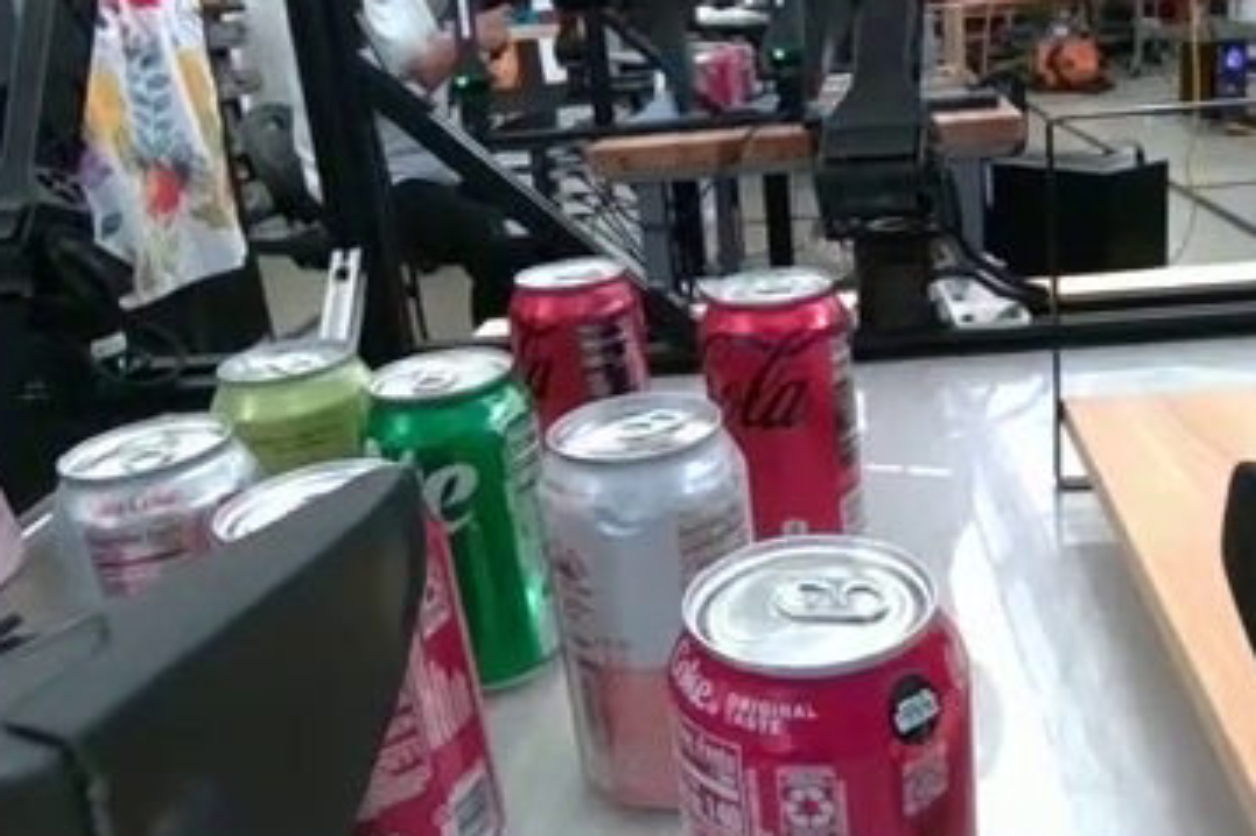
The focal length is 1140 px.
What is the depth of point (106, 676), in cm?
6.6
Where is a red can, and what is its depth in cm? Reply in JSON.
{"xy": [823, 729], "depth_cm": 21.7}
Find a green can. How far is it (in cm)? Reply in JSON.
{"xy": [449, 407], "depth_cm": 40.4}
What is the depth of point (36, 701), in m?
0.063
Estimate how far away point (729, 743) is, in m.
0.224
